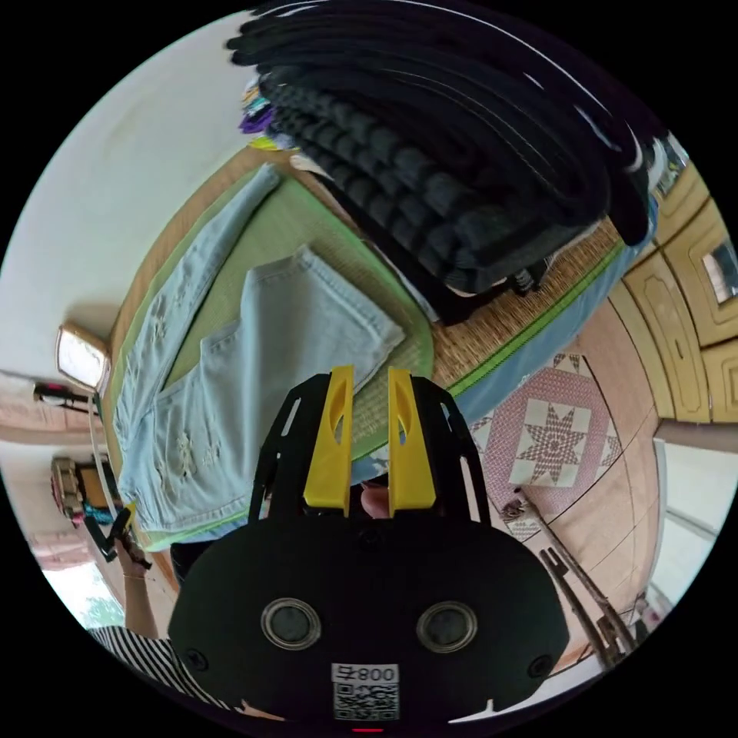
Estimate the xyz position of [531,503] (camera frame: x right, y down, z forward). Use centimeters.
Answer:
(78.3, 63.1, 77.5)

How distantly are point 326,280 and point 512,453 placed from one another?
99.6 cm

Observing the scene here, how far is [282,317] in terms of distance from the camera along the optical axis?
10.10 inches

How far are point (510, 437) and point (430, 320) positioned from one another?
85.6 cm

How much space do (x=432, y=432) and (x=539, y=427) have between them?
39.66 inches

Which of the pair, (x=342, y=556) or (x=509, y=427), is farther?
(x=509, y=427)

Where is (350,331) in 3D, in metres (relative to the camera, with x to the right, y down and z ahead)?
(-0.025, -0.049, 0.246)

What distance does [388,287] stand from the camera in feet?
0.799

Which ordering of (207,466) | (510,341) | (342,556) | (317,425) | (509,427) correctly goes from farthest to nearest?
(509,427)
(207,466)
(510,341)
(317,425)
(342,556)

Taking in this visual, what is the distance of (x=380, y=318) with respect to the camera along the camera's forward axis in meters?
0.239

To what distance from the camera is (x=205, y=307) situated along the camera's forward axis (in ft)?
1.080

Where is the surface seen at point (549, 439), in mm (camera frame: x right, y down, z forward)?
(796, 291, 752)

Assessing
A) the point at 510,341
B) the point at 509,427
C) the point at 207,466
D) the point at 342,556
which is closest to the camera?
the point at 342,556

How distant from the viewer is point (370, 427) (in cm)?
23.7

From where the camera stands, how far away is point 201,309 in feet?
1.094

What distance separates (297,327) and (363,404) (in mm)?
126

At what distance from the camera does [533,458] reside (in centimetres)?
77.6

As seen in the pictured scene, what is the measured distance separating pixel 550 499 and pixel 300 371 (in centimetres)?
125.4

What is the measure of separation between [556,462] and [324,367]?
1125mm

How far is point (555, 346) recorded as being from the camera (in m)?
0.206

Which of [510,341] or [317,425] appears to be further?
[510,341]

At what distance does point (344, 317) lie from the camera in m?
0.249

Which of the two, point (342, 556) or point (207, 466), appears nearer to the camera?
point (342, 556)
